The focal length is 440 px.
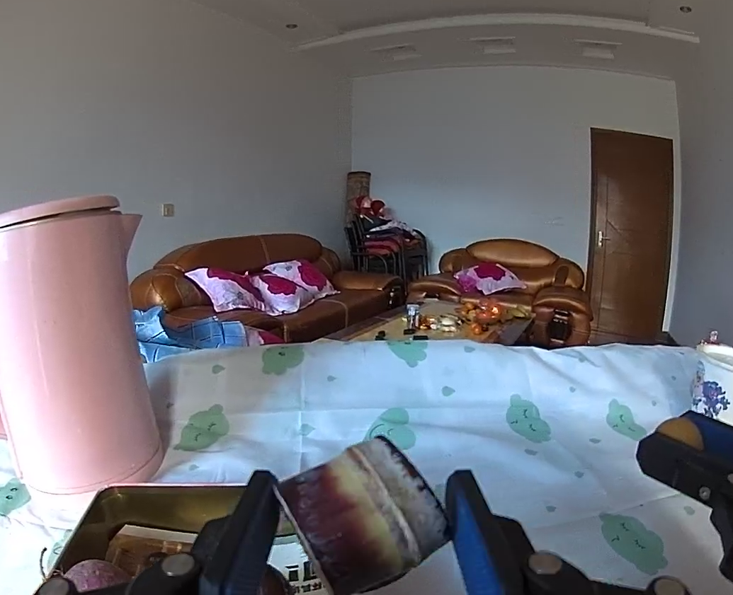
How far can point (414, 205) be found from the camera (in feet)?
15.042

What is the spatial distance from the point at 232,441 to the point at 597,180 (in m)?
4.396

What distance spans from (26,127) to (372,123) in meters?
3.662

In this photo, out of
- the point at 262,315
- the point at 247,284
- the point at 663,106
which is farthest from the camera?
the point at 663,106

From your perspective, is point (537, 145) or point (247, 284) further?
point (537, 145)

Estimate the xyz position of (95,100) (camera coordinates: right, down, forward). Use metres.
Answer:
(-1.626, -1.297, 2.098)

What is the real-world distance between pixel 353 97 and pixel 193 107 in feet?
7.875

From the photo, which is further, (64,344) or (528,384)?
(528,384)

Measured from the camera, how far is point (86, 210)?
0.257 meters

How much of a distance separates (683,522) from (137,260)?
2893mm

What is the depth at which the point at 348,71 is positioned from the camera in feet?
14.794

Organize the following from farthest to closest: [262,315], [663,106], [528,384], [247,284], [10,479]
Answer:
[663,106]
[247,284]
[262,315]
[528,384]
[10,479]

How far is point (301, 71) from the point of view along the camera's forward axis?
388.3cm

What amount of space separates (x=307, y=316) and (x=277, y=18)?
2702mm

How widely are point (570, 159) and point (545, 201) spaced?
1.720 feet

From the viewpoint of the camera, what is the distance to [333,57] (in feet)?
13.432

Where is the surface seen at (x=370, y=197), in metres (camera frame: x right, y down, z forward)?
(0.048, -1.137, 4.796)

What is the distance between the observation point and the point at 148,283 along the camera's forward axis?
2.368 meters

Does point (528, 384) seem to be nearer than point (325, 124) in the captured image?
Yes

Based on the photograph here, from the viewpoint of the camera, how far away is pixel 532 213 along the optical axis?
408.5cm

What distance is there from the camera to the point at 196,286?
2.436 m

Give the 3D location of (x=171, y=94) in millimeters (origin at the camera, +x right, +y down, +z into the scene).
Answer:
(-1345, -1499, 2620)

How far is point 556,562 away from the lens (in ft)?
0.224
